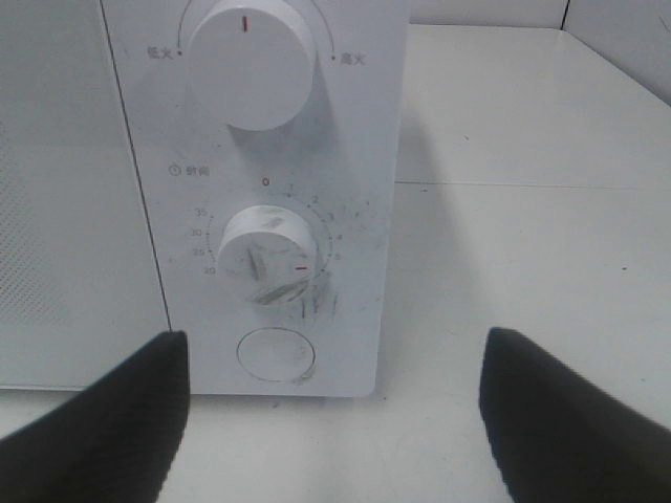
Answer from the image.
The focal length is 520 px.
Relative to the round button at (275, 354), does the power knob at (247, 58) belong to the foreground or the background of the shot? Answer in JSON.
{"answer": "the foreground"}
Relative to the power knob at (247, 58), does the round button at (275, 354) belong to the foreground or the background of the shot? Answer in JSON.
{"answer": "the background"}
